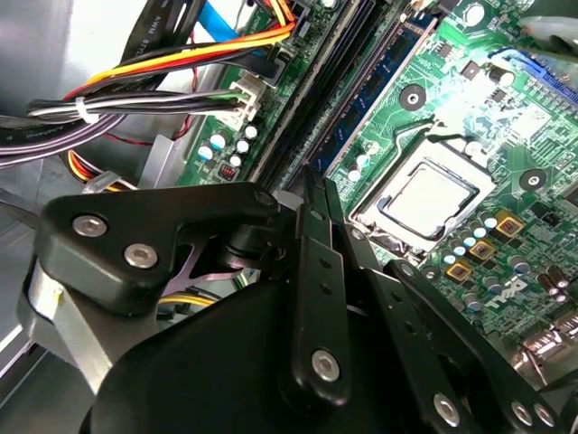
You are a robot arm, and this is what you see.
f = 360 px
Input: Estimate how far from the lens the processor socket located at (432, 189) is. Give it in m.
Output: 0.18
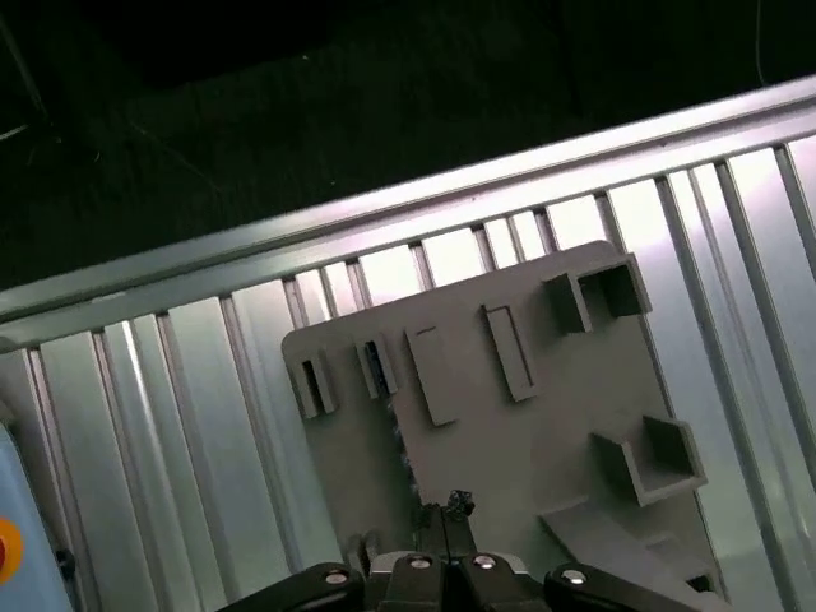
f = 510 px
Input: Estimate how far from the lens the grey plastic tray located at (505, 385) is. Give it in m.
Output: 0.30
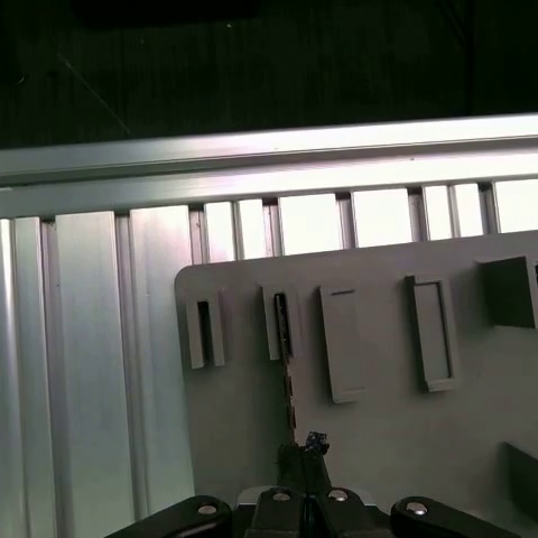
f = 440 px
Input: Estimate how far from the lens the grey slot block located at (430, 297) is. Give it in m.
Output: 0.22
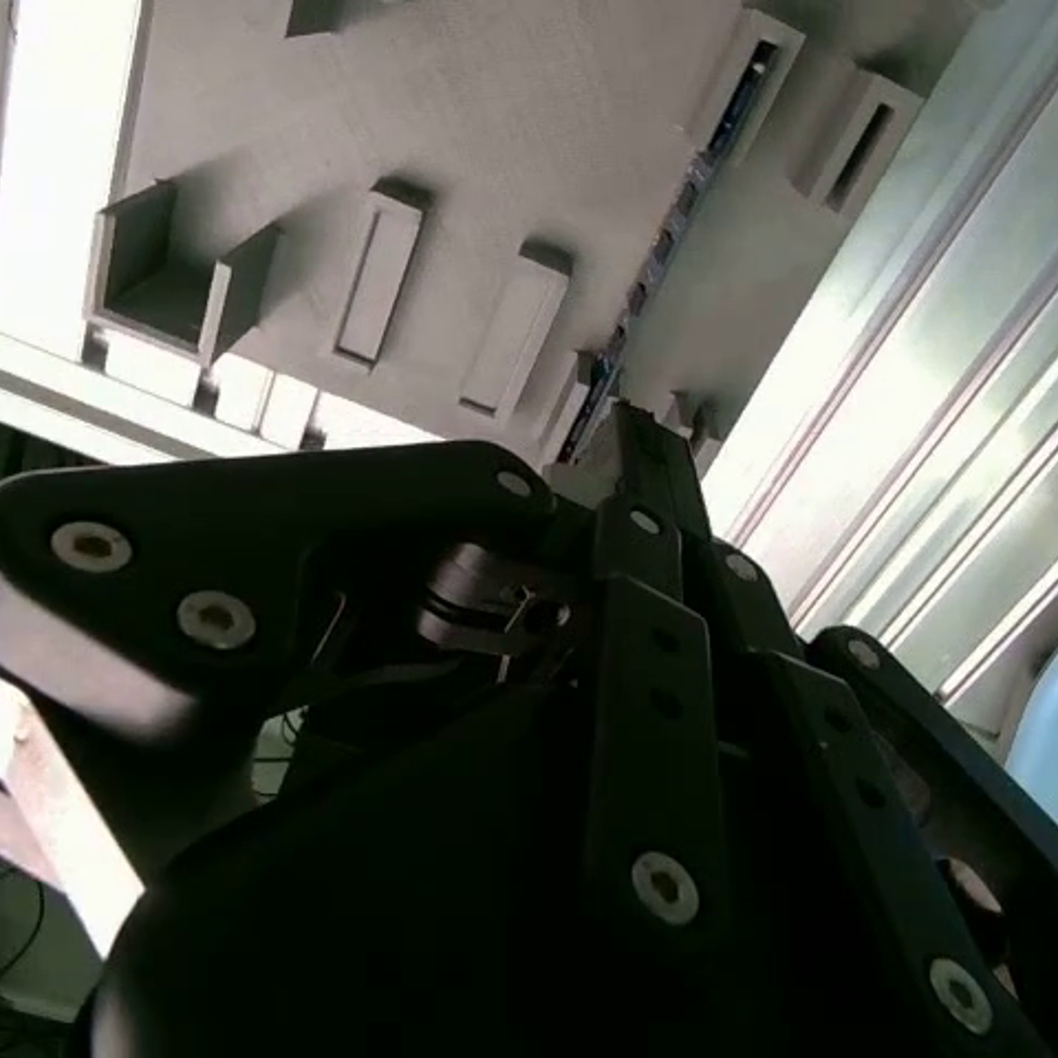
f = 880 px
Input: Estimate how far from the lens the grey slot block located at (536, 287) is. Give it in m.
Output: 0.27
